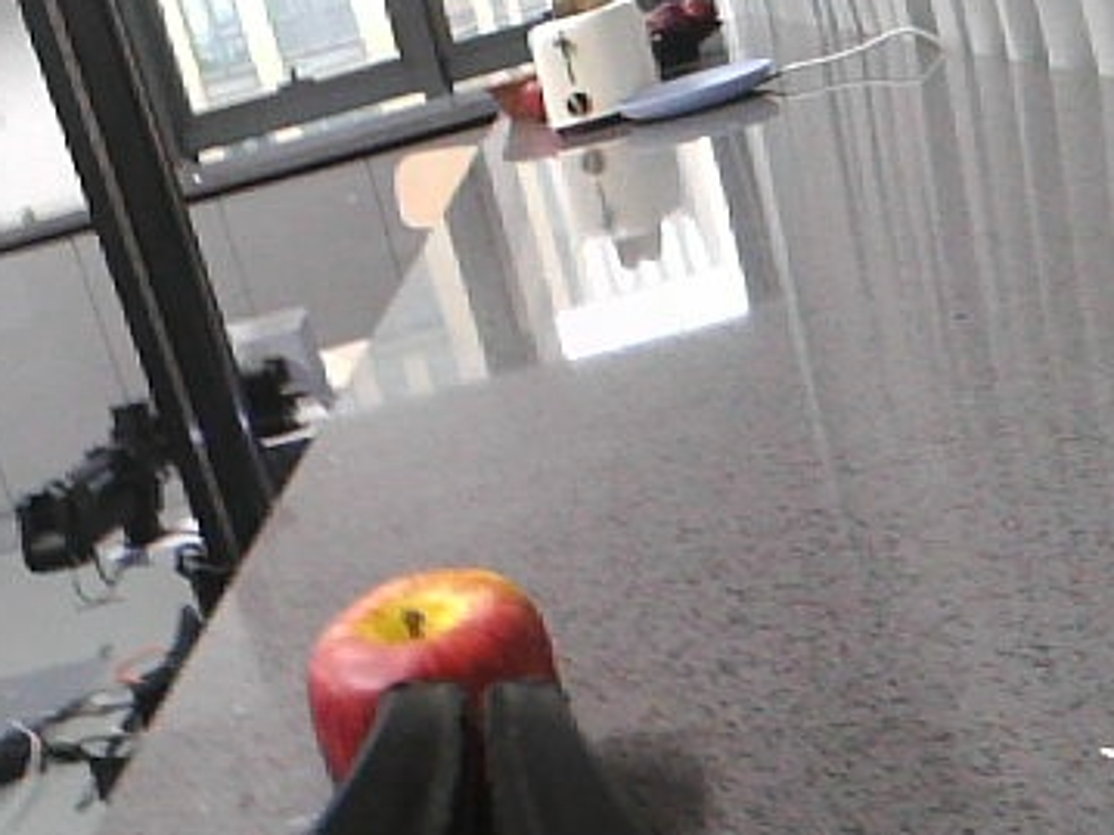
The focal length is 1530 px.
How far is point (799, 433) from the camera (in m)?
0.67
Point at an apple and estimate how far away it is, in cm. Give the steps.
Location: (467, 628)
Edges: (311, 704), (530, 602)
Size in the image = sqrt((530 - 311)^2 + (704 - 602)^2) = 242 px
Real size ≈ 6.2 cm
Depth = focal length * real size / size in the image = 1530 * 6.2 / 242 = 39.2 cm
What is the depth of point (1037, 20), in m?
1.60
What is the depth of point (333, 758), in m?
0.39
